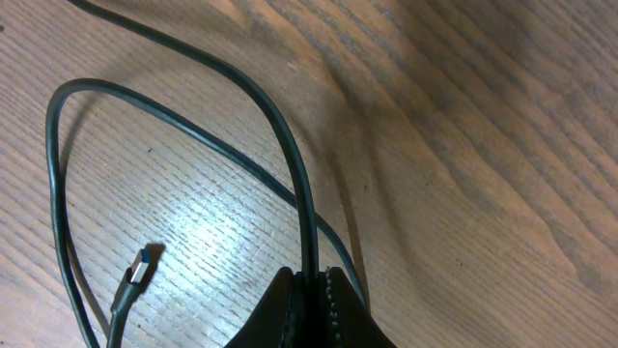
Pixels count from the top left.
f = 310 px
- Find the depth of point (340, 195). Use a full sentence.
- Seen from the camera, point (340, 195) lies at a depth of 165 millimetres.
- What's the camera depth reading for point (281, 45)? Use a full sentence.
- From the look of it, point (281, 45) is 156 millimetres from the camera.
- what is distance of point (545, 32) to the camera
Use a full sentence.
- The camera depth at point (545, 32) is 157 millimetres.
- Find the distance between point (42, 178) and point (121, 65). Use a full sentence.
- The Euclidean distance from point (42, 178) to point (121, 65) measures 73 millimetres.
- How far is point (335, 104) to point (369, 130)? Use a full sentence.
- Measured in 3D, the distance from point (335, 104) to point (369, 130) is 22 millimetres.
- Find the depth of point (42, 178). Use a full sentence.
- The photo places point (42, 178) at a depth of 162 millimetres.
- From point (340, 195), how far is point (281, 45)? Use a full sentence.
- The vector from point (340, 195) to point (281, 45) has a length of 81 millimetres.
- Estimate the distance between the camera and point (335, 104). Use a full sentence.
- From the lens, point (335, 104) is about 160 millimetres away.
